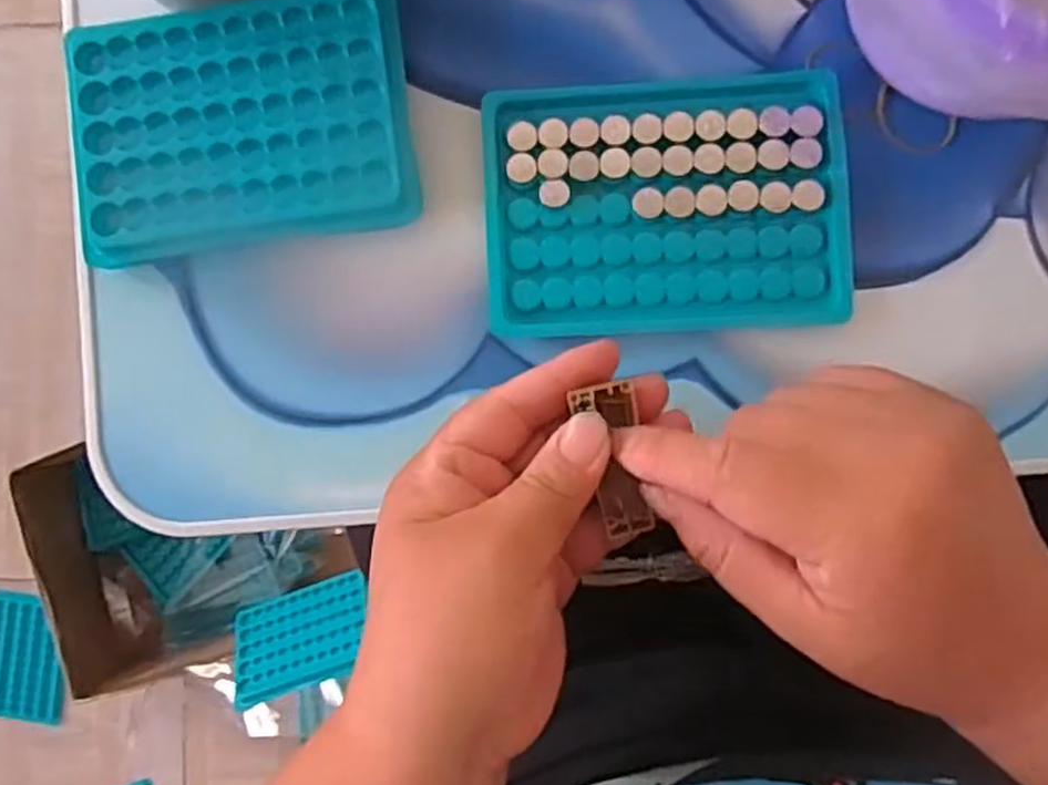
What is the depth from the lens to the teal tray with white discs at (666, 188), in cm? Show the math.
Edge pixels: (485, 204), (849, 204)
Real size across the view ≈ 13.8 cm
Size in the image = 849 − 485 = 364 px
Focal length ≈ 820 px
Distance = focal length × real size ÷ size in the image = 820 × 13.8 ÷ 364 = 31.1 cm
